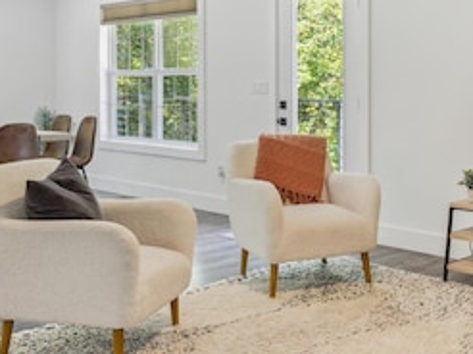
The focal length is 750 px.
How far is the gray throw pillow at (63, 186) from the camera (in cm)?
310.4
